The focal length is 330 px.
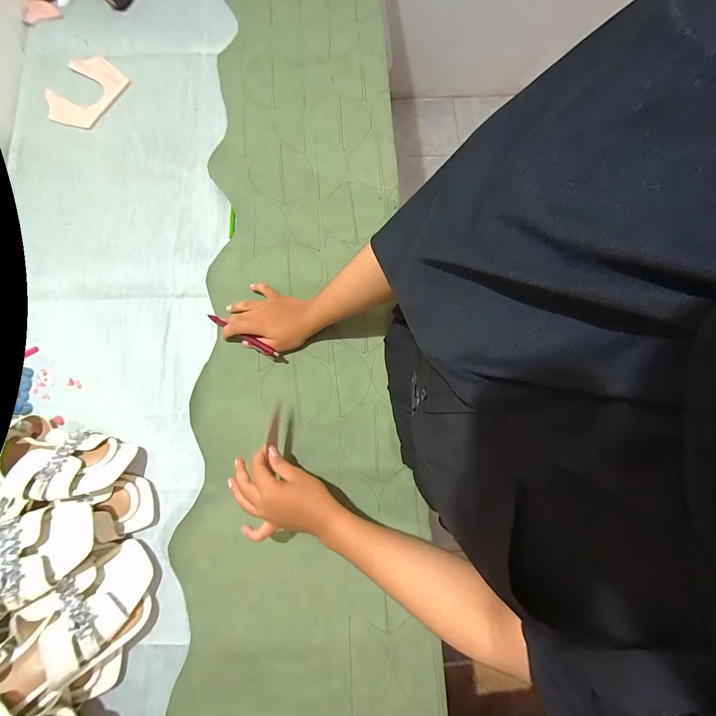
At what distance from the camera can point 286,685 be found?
0.426m

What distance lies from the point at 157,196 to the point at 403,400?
55.6cm

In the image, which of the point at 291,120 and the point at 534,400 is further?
the point at 291,120

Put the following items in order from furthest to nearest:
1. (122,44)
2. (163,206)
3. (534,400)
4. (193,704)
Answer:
(122,44)
(163,206)
(193,704)
(534,400)

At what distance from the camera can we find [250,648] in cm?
43.8

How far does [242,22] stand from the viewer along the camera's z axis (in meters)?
0.666

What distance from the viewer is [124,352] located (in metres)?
0.514

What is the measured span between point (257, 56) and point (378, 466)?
788mm

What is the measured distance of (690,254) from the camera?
0.411 ft

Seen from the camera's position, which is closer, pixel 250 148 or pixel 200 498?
pixel 200 498

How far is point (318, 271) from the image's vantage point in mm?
538

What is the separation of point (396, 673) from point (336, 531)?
24.7 centimetres

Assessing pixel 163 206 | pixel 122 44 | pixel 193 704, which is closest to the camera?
pixel 193 704

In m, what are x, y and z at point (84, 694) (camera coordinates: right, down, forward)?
(-0.346, 0.426, 0.415)

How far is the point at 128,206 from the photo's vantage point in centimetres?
56.7

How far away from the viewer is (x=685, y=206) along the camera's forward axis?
5.09 inches

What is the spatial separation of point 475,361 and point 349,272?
234mm

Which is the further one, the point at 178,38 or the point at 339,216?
the point at 178,38

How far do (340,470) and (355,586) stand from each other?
153mm

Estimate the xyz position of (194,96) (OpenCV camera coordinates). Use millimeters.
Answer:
(-310, -497, 622)

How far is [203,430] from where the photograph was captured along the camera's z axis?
0.495 m

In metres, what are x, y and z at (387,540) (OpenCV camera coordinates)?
(0.032, 0.197, 0.354)

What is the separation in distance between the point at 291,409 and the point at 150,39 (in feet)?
2.555
